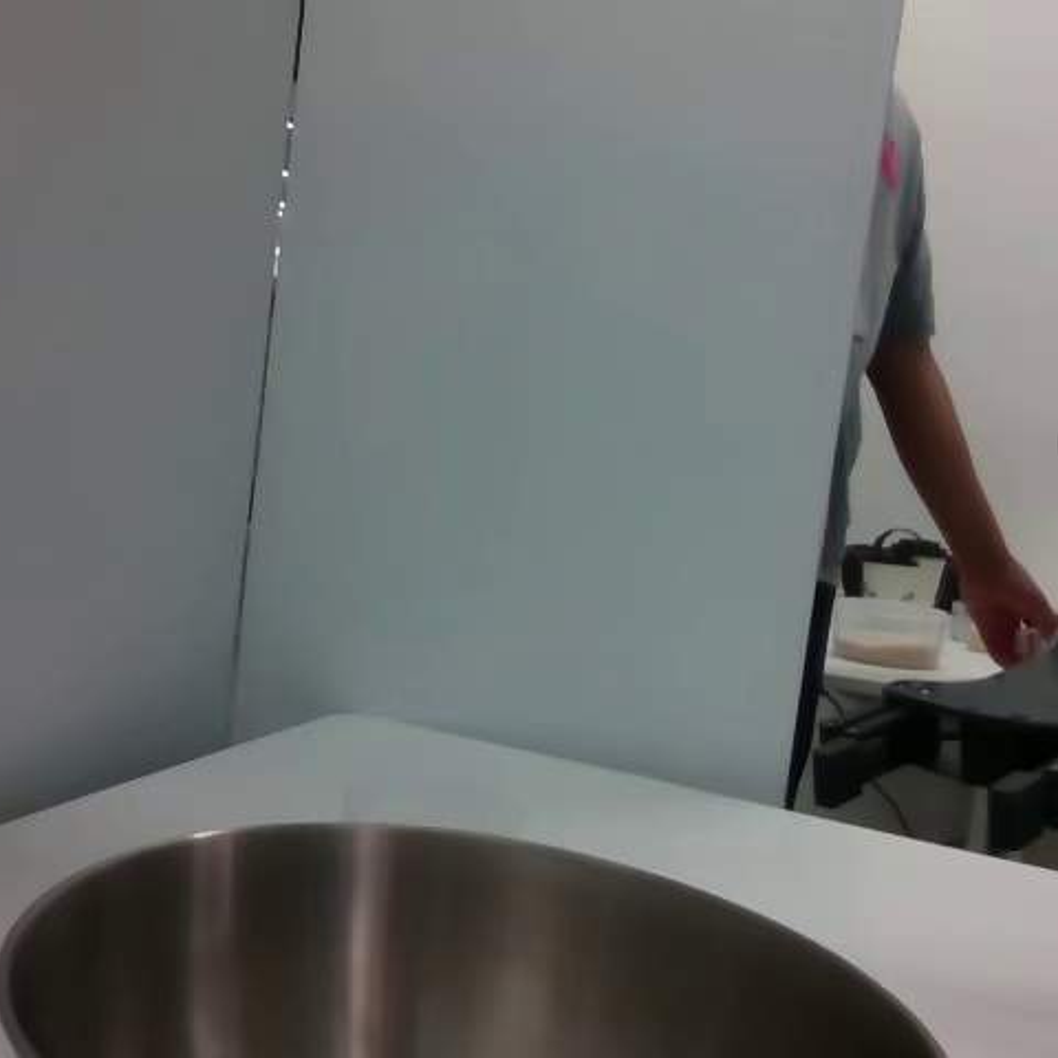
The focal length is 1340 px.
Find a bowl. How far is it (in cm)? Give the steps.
Position in the image: (270, 942)
Opposite edges: (7, 941), (805, 941)
Apparent size = 805 − 7 = 798 px
Actual size ≈ 20.8 cm
Depth = focal length × actual size ÷ apparent size = 1340 × 20.8 ÷ 798 = 34.9 cm
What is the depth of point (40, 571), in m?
0.70
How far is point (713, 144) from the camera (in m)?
0.83
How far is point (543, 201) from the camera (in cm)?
87.1
